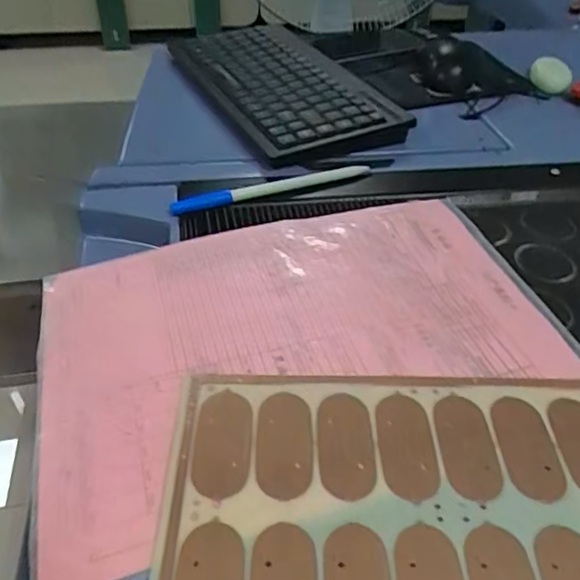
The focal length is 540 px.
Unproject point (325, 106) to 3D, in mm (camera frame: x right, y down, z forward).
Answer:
(33, -169, 494)

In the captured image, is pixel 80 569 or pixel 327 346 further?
pixel 327 346

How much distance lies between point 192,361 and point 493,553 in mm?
173

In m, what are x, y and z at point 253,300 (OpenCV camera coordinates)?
(-0.023, 0.006, 0.333)

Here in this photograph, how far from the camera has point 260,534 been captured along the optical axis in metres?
0.230

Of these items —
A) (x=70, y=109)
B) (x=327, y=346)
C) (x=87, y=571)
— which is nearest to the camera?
(x=87, y=571)

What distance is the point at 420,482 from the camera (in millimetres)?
252

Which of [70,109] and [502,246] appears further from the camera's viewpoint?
[70,109]

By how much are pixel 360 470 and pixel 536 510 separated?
3.19 inches

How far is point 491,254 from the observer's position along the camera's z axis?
38.0cm

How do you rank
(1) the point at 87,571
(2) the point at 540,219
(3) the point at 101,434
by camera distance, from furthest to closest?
(2) the point at 540,219 > (3) the point at 101,434 > (1) the point at 87,571

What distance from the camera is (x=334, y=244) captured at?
0.373m

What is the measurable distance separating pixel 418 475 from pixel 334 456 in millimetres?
40

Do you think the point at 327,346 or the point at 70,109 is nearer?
the point at 327,346

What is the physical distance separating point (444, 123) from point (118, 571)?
489 mm

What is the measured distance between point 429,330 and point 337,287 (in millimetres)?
64

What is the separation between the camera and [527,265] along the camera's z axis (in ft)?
1.267

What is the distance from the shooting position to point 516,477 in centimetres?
25.4

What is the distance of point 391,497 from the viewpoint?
0.245 metres

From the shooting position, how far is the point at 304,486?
24.8 cm

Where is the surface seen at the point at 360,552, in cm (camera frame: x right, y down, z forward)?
(3.0, 11.1, 22.7)

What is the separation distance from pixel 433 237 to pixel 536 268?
76 millimetres

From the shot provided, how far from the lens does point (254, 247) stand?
36.8cm
